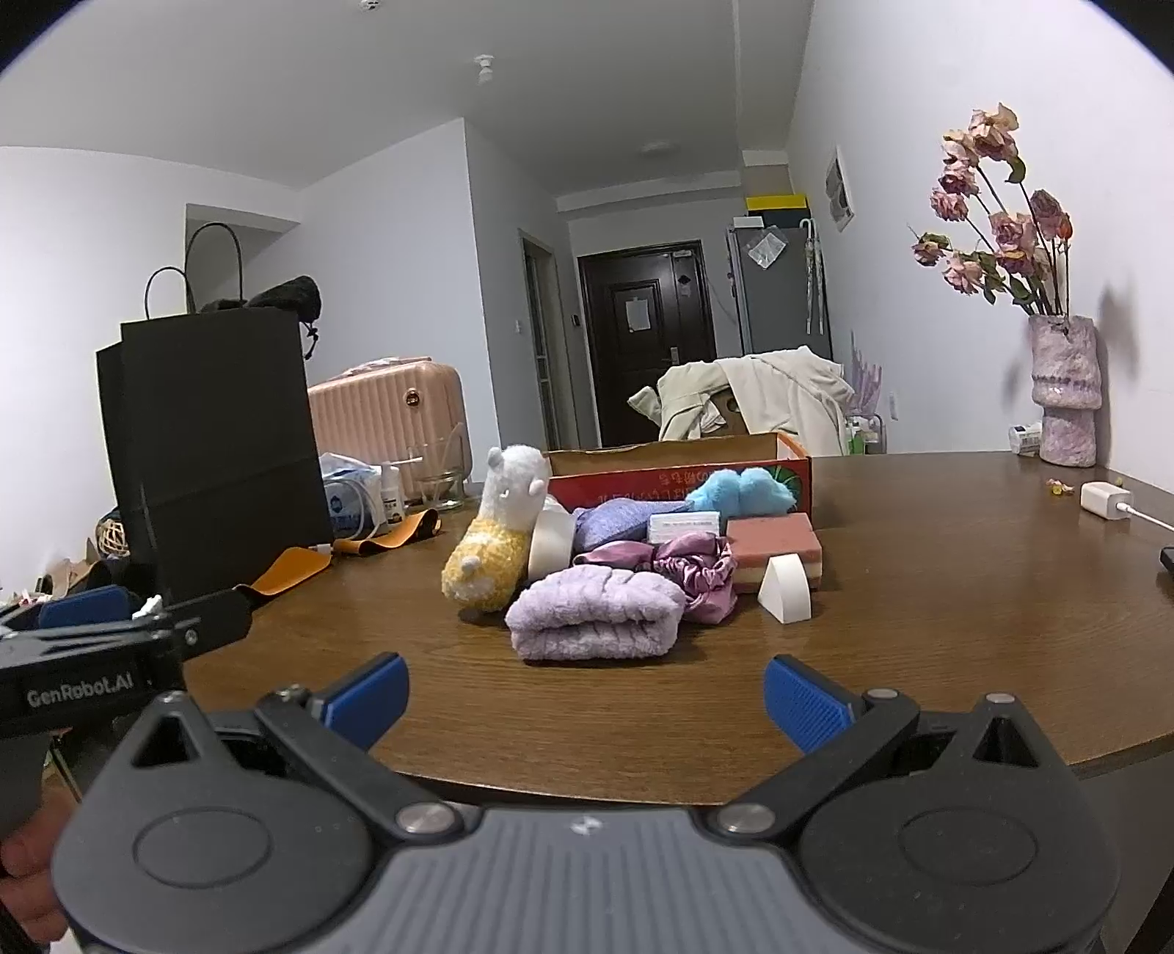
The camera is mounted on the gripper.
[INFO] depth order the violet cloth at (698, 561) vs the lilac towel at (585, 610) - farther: The violet cloth.
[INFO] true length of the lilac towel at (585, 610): 11 cm.
